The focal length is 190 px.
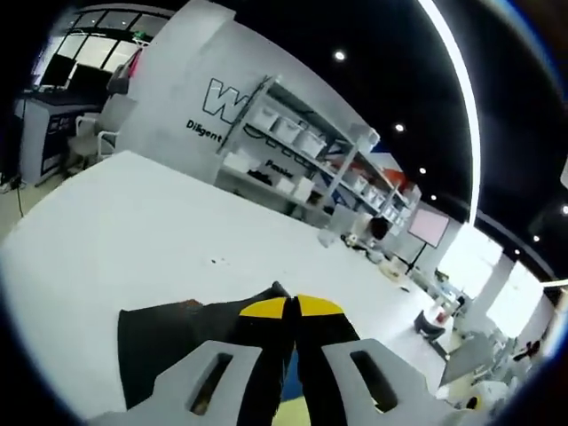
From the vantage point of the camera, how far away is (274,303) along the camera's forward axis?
0.312 feet

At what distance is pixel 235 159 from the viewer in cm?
191.9

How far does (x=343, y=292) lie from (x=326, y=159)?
9.353ft

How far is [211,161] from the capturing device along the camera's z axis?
0.973 metres

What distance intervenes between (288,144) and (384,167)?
302.5cm

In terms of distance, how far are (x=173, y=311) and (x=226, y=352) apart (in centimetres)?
24.9

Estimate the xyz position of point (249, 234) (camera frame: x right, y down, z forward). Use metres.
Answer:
(-0.134, 0.078, 0.646)

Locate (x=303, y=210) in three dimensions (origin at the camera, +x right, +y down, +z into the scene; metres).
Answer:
(0.258, -0.027, 3.073)

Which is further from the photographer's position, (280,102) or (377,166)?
(377,166)

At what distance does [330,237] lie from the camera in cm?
112.8

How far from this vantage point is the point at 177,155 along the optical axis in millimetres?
847

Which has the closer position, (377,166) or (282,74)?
(282,74)

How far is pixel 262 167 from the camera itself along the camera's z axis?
273.1 centimetres

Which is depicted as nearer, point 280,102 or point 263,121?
point 263,121

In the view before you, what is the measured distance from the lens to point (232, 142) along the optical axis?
181.8 centimetres

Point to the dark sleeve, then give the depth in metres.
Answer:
(169,342), 0.169 metres

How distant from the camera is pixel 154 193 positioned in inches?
19.60

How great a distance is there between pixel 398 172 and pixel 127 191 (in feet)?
17.348
